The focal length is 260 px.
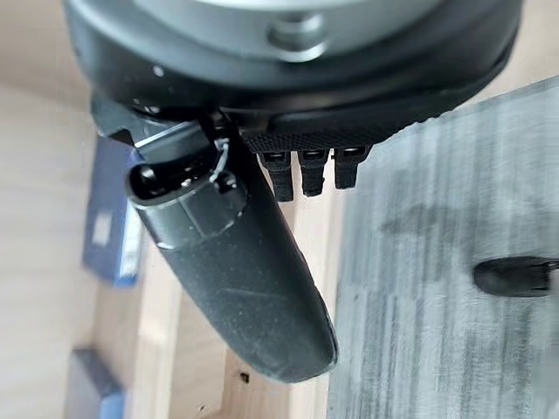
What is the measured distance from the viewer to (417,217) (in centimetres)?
58.9

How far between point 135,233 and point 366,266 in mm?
504

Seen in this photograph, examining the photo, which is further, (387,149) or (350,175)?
(387,149)

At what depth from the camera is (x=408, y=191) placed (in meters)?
0.606

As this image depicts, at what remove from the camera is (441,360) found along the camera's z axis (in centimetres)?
53.5

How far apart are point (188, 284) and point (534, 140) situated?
65.4 centimetres

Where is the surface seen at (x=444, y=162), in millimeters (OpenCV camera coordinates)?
(355, -117, 568)

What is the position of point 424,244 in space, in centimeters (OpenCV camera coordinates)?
(31.7, 5.9, 57.3)

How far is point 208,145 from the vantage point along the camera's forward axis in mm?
57

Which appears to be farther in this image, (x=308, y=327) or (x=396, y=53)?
(x=308, y=327)

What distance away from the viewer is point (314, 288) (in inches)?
3.17

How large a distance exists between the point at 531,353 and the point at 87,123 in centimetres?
92.8

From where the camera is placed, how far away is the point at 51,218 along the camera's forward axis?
0.505m

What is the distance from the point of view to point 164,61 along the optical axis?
4.4 cm

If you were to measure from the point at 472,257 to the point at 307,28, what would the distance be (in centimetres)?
61.6

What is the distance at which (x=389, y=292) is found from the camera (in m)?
0.609

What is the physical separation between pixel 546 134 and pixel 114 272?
2.521ft

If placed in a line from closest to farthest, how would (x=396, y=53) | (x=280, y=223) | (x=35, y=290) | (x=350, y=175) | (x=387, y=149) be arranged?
(x=396, y=53), (x=280, y=223), (x=350, y=175), (x=35, y=290), (x=387, y=149)

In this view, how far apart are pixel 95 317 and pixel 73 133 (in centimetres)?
37.3

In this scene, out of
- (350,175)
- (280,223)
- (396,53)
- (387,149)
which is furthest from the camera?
(387,149)

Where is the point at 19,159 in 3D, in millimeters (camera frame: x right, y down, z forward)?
(-456, -103, 469)

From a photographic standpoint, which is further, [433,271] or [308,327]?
[433,271]

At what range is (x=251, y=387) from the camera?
71.7cm
